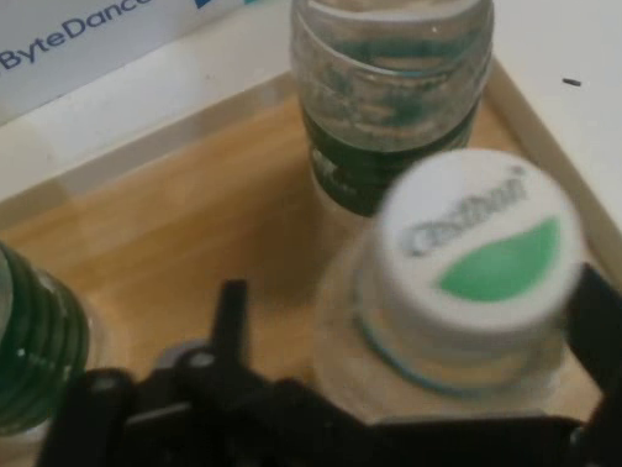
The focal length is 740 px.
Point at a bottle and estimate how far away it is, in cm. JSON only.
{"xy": [394, 12], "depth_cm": 18.5}
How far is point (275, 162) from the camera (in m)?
0.339
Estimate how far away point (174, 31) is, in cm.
37.4
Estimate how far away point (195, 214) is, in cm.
33.3
